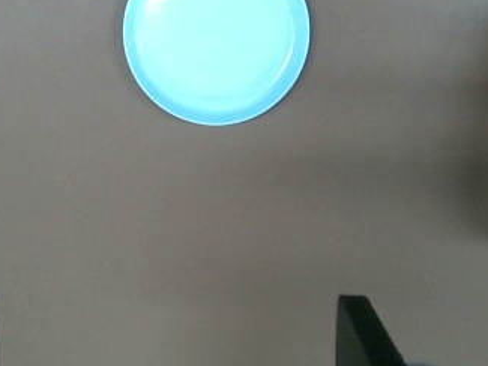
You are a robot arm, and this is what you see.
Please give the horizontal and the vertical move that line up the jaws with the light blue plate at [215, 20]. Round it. Right by 2 centimetres, then up by 11 centimetres.
